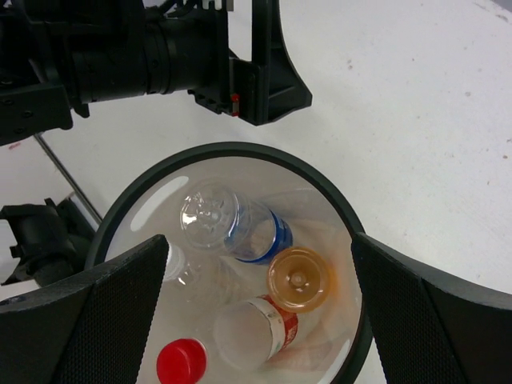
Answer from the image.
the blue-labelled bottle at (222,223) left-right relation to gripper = left
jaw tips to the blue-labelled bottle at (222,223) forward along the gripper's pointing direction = 6 centimetres
